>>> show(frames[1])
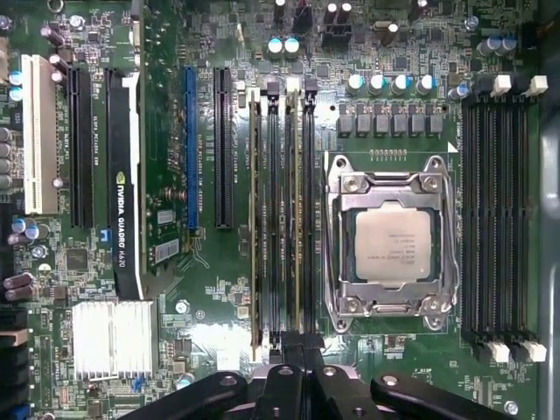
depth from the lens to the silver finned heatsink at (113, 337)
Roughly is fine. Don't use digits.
One hundred ninety-two millimetres
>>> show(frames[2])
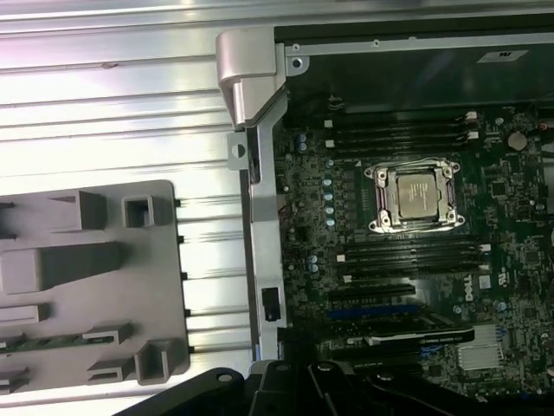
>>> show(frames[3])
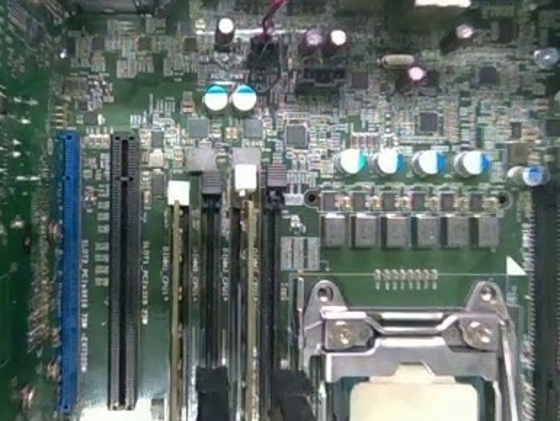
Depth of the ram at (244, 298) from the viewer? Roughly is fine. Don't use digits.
One hundred ninety-five millimetres
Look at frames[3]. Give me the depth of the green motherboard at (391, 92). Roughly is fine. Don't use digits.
Two hundred two millimetres
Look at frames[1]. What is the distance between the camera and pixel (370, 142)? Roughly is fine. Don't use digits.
Two hundred two millimetres
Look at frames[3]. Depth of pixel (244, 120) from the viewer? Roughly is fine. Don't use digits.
One hundred ninety-six millimetres
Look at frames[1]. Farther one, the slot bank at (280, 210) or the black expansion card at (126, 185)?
The slot bank
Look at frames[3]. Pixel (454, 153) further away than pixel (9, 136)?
Yes
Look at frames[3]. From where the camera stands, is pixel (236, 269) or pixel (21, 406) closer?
Pixel (21, 406)
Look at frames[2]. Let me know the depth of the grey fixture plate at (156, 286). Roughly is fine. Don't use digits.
Three hundred sixty-three millimetres
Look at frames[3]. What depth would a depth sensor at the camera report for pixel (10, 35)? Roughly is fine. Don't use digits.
One hundred twenty-eight millimetres
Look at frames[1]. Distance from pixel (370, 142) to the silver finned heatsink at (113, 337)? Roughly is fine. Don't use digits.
One hundred eighty-three millimetres
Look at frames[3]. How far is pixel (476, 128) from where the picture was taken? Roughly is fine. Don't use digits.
Two hundred six millimetres
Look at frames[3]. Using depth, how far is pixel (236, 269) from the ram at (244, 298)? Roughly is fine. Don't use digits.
Ten millimetres
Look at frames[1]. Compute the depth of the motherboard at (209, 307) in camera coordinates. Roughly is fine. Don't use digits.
Two hundred two millimetres
